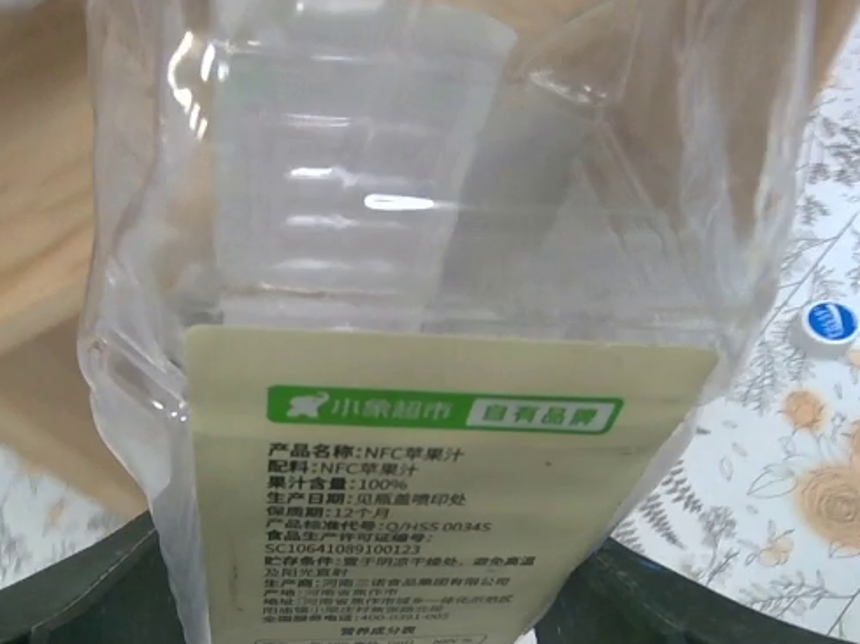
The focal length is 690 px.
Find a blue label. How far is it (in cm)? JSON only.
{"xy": [831, 320], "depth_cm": 37.2}
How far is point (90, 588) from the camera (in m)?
0.091
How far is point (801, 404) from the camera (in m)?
0.370
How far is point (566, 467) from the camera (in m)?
0.081
